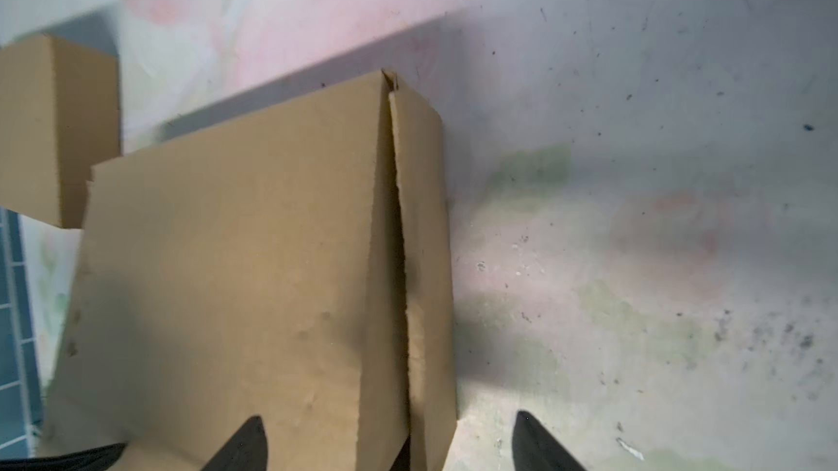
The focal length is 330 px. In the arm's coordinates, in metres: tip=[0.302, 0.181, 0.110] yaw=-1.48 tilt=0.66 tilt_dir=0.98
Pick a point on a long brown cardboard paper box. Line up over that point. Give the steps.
Long brown cardboard paper box: pixel (252, 301)
Spot straight below the gripper: (473, 331)
Gap right in the image ≈ -0.080 m
Gap up in the image ≈ 0.021 m
Image right, in the arm's axes = (cos(yaw), sin(yaw)) = (cos(-1.48), sin(-1.48)) = (0.091, -0.996)
Image up, in the arm's axes = (-sin(yaw), cos(yaw)) = (0.996, 0.091)
Move = gap right × image right + gap up × image up = -0.080 × (0.091, -0.996) + 0.021 × (0.996, 0.091) = (0.014, 0.082) m
Target = tip + move = (0.302, 0.181) + (0.014, 0.082) = (0.316, 0.263) m
Length of the move = √(0.014² + 0.082²) = 0.083 m
Lined up before the move (within 0.02 m)? 0.083 ≥ 0.02, so no
